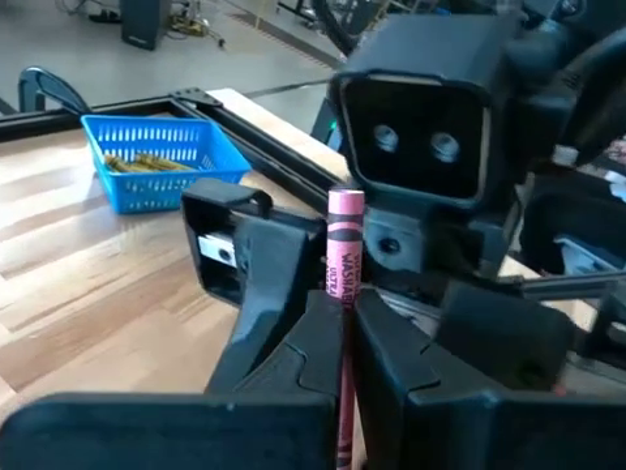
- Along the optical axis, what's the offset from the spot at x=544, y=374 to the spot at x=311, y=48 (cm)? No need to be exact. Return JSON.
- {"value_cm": 458}
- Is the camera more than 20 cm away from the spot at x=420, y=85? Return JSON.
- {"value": false}
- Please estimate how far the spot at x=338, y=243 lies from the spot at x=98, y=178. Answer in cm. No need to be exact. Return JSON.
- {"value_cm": 44}
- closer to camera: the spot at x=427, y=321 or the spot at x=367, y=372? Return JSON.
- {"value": "spot at x=367, y=372"}
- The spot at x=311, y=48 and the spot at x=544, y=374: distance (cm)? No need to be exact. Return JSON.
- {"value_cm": 504}
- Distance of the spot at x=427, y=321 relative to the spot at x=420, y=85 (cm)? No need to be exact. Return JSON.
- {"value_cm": 7}
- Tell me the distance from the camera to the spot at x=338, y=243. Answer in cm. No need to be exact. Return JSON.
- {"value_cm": 10}
